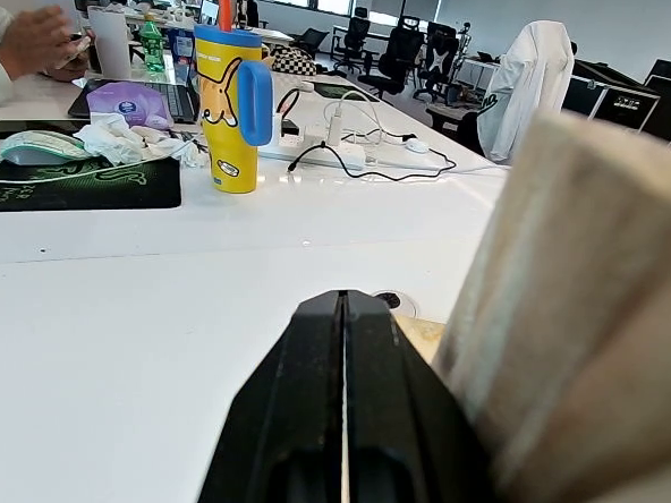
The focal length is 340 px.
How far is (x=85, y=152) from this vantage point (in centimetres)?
54.8

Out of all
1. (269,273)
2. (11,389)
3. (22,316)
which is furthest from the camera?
(269,273)

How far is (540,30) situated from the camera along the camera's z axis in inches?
65.67

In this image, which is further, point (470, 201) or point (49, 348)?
point (470, 201)

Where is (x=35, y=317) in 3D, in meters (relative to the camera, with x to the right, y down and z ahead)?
(-0.254, 0.056, 0.290)

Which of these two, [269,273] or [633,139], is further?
[269,273]

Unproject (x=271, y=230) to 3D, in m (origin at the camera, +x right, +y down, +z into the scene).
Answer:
(-0.087, -0.028, 0.472)

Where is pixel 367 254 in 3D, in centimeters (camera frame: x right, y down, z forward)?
(4.3, 0.4, 45.4)

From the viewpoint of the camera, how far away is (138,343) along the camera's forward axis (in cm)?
28.3

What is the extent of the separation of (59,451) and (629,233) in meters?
0.292

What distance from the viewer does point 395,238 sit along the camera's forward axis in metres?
0.502

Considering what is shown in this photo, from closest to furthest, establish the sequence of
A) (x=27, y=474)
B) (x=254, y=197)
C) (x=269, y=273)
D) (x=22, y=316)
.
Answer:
(x=27, y=474)
(x=22, y=316)
(x=269, y=273)
(x=254, y=197)

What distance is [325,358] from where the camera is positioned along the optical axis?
6.6cm

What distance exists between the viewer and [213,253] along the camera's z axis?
408 mm

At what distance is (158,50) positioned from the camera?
1.167 meters

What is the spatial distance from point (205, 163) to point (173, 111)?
0.990 ft

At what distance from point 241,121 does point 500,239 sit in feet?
1.554

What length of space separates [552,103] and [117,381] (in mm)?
2202

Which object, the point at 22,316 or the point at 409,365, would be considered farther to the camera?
the point at 22,316

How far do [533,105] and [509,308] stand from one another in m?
2.033

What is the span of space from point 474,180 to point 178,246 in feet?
2.074

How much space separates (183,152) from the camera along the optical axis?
61.2 cm

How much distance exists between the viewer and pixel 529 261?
6.0 centimetres
